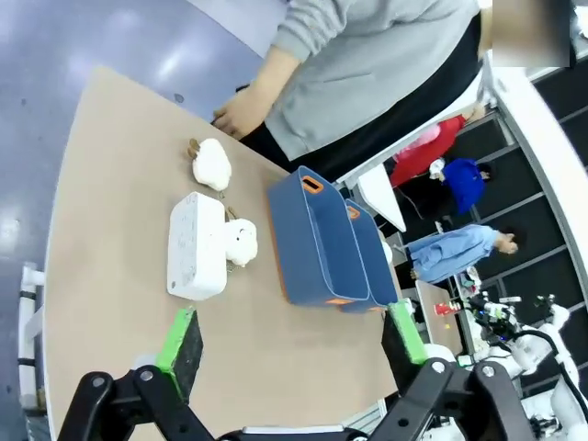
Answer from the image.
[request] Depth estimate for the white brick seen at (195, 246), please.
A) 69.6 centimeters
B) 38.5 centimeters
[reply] B)
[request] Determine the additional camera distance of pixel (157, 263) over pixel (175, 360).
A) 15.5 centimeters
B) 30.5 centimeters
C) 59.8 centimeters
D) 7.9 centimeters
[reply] B)
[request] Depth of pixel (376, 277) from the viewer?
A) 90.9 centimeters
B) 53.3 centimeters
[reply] A)
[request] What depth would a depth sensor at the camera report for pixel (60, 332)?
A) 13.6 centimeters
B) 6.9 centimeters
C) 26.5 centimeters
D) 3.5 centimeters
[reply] C)
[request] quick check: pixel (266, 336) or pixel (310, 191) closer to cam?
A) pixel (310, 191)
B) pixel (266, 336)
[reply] B)
